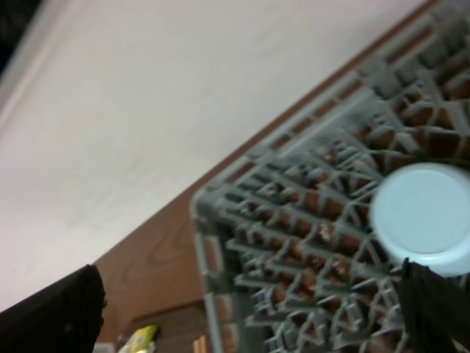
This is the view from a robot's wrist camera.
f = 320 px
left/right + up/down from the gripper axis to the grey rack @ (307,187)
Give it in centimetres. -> right: 9.4 centimetres and down: 14.8 centimetres
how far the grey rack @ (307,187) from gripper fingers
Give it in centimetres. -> roughly 40.3 centimetres
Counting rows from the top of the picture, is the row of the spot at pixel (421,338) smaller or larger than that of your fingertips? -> larger
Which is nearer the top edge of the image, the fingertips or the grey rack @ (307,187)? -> the grey rack @ (307,187)
